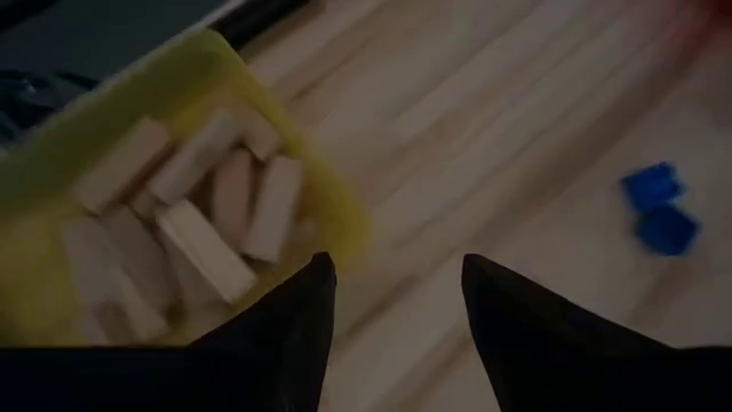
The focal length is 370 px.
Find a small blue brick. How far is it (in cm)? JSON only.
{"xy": [667, 229], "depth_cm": 30.8}
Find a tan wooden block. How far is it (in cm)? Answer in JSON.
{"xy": [232, 177], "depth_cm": 26.6}
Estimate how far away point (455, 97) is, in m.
0.33
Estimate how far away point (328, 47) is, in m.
0.33
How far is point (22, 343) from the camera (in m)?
0.26
